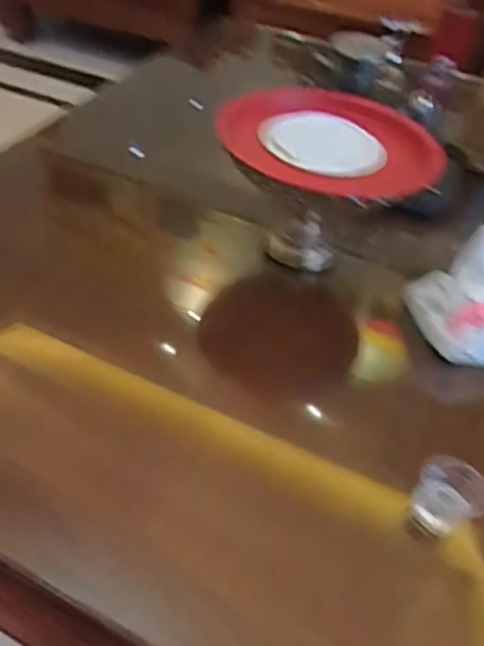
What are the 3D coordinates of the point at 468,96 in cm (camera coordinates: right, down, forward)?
(39.6, -39.8, 113.3)

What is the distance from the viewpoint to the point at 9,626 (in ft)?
2.167

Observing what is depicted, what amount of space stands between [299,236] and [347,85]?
0.861 ft

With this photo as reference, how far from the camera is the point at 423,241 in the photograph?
4.425 feet

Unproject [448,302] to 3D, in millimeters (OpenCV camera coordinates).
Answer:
(262, -23, 790)

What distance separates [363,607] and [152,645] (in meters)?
0.197

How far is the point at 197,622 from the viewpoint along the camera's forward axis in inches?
19.93

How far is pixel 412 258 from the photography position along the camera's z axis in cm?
135.6

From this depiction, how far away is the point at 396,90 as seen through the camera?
108.3 centimetres

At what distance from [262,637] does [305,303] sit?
21.21 inches

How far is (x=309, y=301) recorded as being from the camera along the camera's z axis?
0.934m

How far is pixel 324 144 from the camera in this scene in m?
0.828

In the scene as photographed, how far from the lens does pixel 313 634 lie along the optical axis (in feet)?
1.666

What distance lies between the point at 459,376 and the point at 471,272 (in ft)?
0.438

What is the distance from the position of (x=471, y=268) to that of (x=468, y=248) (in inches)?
1.15

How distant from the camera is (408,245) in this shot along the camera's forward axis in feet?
4.412

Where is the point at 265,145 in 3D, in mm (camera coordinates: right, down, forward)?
(27, -234, 813)

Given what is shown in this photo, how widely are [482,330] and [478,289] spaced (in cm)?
5.5
